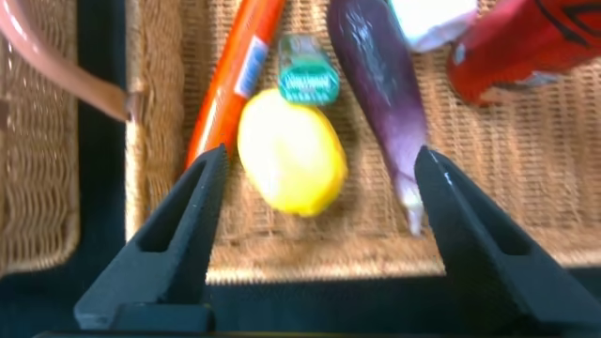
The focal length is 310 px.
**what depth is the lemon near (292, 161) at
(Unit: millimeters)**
~173 mm

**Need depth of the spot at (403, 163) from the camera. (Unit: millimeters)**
~191 mm

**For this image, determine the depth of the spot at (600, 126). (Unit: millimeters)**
~231 mm

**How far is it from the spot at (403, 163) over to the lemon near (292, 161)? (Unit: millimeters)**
~72 mm

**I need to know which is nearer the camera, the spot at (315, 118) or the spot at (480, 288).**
The spot at (480, 288)

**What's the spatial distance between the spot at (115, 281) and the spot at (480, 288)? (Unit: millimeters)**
~93 mm

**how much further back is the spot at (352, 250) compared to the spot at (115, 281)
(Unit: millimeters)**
~123 mm

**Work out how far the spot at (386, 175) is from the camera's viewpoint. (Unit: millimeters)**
~230 mm

